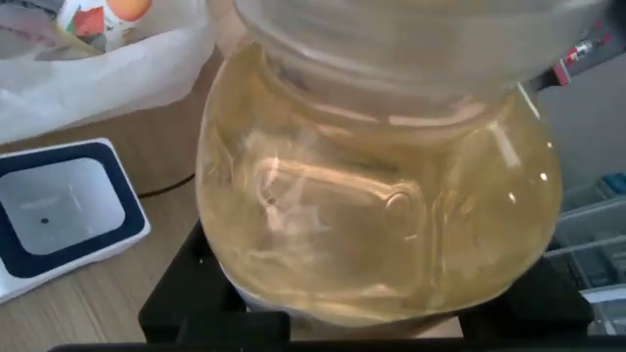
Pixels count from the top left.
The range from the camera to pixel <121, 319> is 29.5 centimeters.
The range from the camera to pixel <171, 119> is 42.0 centimeters.
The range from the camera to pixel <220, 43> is 50.4 centimeters.
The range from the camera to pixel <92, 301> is 28.2 centimeters.
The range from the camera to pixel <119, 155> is 34.7 centimeters.
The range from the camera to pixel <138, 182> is 35.5 centimeters.
